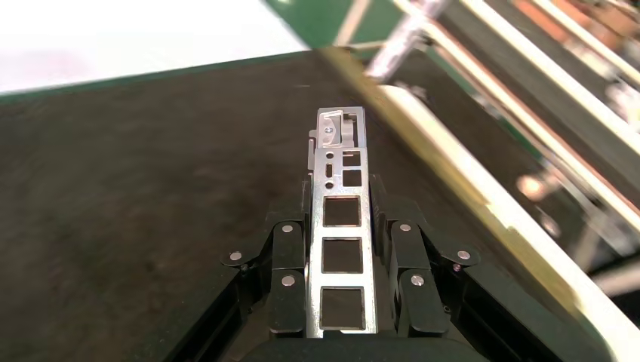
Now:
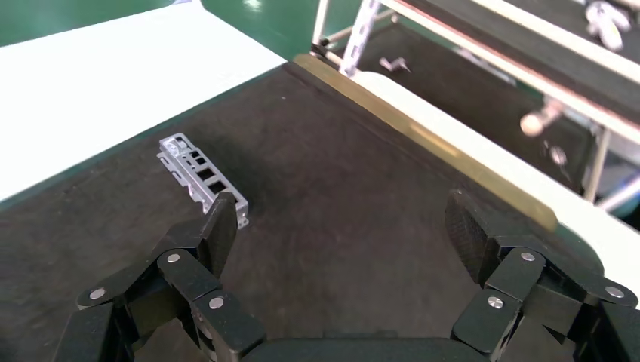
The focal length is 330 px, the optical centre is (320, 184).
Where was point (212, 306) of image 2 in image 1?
on the gripper
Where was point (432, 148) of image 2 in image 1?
[458, 189]
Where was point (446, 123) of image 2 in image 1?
[469, 164]
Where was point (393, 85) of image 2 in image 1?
[420, 107]
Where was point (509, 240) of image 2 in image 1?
on the gripper
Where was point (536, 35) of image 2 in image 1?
[570, 99]
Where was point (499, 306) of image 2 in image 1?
on the gripper
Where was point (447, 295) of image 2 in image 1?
out of view
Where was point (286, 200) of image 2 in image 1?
hidden
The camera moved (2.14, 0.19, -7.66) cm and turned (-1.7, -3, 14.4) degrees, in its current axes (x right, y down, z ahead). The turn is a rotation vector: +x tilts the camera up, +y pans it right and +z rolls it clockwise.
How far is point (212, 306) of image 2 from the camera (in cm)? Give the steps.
Match in image 1: it moves with the camera, so can't triangulate
Depth: about 8.3 cm
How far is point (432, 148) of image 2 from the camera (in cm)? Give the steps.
Match in image 1: (458, 189)
Lens distortion: small
Corrected for the turn = (458, 189) rotated by (1.7, 3, -14.4) degrees = (474, 142)
Disparity in x = 474 - 432 = 42 px
Pixels from centre = 474 - 320 = 154 px
Depth = (focal length * move right - pixels from centre * move ahead) / disparity = (330 * 2.14 - 154 * (-7.66)) / 42 = (706.2 - (-1179.64)) / 42 = 1885.84 / 42 = 44.9 cm
